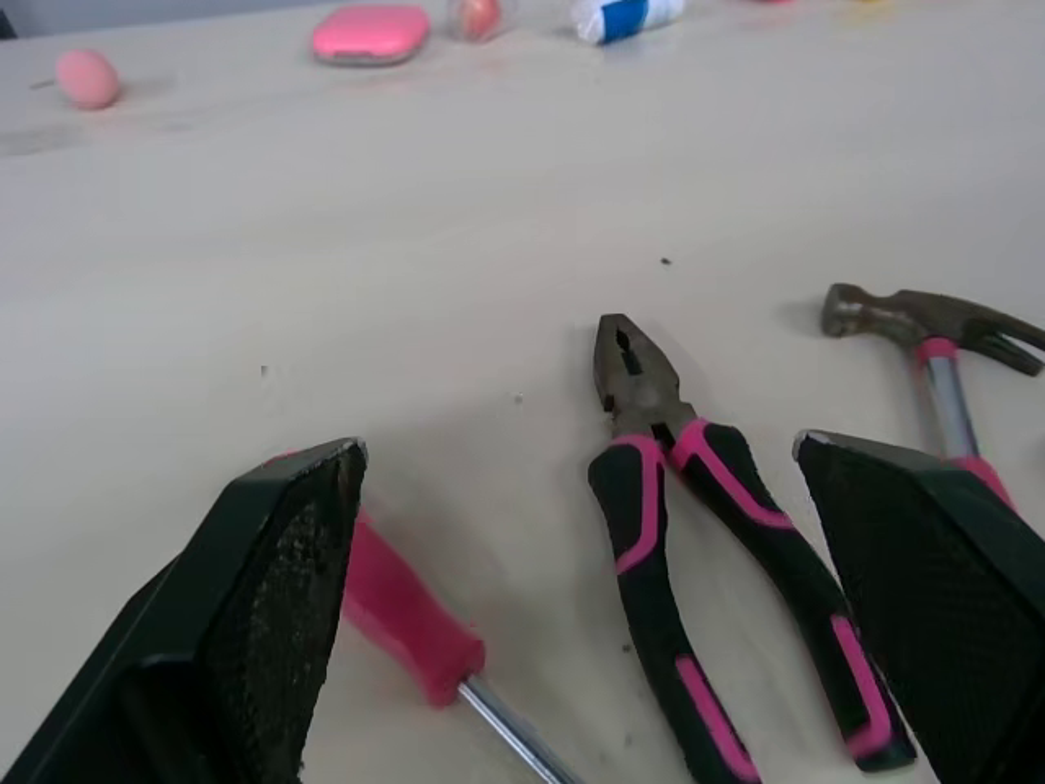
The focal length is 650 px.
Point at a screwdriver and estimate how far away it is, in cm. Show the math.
Pixel: (433, 645)
Edge pixels: (422, 689), (478, 639)
Size in the image = sqrt((478 - 422)**2 + (689 - 639)**2) = 75 px
Real size ~ 1.6 cm
Distance = focal length * real size / size in the image = 650 * 1.6 / 75 = 13.9 cm
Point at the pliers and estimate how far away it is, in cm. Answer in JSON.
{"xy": [658, 432], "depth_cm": 18.4}
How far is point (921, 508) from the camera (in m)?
0.072
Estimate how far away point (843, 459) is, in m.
0.090
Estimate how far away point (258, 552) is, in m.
0.065
